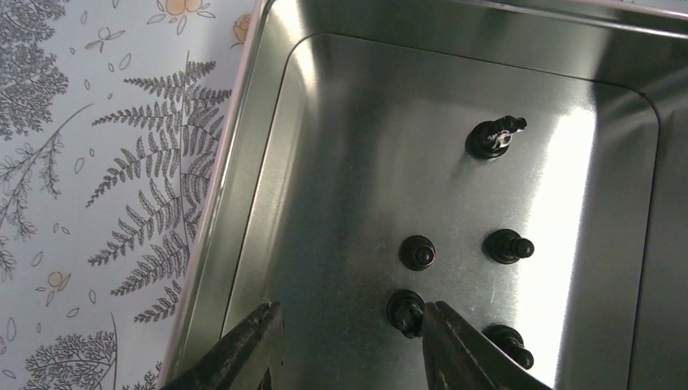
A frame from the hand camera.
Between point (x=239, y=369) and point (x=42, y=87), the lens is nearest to point (x=239, y=369).
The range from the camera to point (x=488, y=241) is 16.0 centimeters.
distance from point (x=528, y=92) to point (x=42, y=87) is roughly 25.3 centimeters
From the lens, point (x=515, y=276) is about 15.9 centimeters away.
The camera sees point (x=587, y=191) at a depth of 16.2 centimeters.
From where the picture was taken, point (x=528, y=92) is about 17.0 centimeters away.
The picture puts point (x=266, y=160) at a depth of 17.3 centimeters.
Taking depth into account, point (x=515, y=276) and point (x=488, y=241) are 2.0 centimeters apart.
